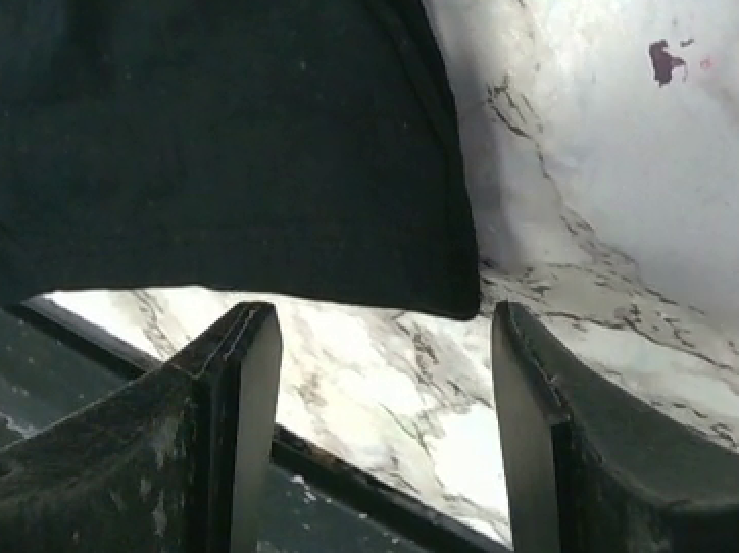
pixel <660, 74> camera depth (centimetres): 14
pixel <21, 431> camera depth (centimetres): 38
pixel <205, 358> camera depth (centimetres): 11
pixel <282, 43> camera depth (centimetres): 17
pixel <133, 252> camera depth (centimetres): 23
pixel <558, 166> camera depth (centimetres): 16
